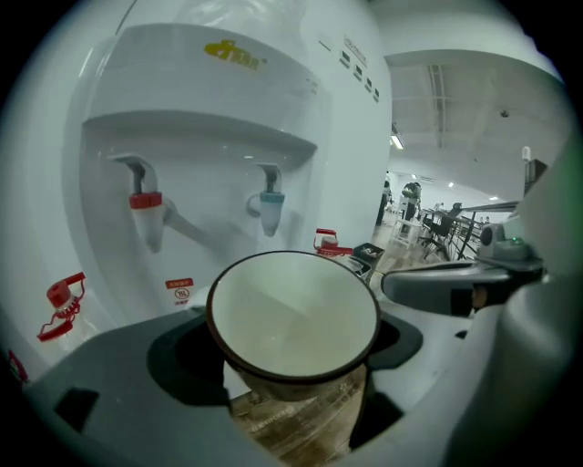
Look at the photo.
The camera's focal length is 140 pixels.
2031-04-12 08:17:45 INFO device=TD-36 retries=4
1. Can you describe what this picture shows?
A gripper holds a white cup with a dark rim in front of a white water dispenser with a red tap and a blue tap, with a bright room in the background.
2. What's the distance from my viewpoint to the blue tap at x=271, y=206 in centimeters? Roughly is fine.
Approximately 13 cm
3. Depth check: which is nearer the camera, the point at x=313, y=287 or the point at x=220, y=202?
The point at x=313, y=287
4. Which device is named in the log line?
TD-36
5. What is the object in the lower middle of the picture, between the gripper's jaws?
It is a cup, white inside with a dark rim.
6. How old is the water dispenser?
I can't tell its age from the photo.
